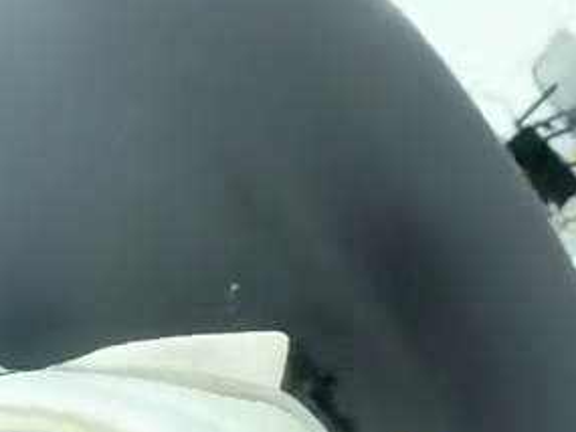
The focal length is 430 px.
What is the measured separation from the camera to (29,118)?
27.9cm

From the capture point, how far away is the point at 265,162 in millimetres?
243

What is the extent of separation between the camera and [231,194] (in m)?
0.241

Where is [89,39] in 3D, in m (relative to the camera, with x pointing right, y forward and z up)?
(-0.156, 0.288, 0.141)

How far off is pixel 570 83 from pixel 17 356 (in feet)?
3.323

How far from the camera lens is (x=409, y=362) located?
0.208m

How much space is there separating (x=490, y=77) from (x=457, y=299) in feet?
3.364

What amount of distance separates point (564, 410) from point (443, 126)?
0.184m

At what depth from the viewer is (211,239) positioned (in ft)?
0.777

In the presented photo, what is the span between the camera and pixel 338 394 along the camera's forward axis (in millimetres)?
209

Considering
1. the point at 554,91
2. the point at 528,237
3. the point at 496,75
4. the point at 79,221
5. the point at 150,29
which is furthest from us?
the point at 496,75

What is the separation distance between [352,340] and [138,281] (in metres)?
0.127

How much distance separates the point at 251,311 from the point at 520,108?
1.039 meters

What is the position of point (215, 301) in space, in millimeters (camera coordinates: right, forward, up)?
(-40, 229, -46)

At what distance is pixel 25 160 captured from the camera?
271 mm

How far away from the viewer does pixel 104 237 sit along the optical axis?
24.7cm

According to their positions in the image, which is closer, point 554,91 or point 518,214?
point 518,214

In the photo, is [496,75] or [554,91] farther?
[496,75]

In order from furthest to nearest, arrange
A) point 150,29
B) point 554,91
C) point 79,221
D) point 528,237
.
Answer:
point 554,91
point 150,29
point 79,221
point 528,237

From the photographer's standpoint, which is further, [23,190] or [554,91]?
[554,91]

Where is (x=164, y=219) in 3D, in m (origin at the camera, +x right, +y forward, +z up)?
(-0.072, 0.243, 0.000)

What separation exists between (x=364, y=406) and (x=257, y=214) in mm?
119

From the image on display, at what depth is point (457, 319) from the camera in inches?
8.26
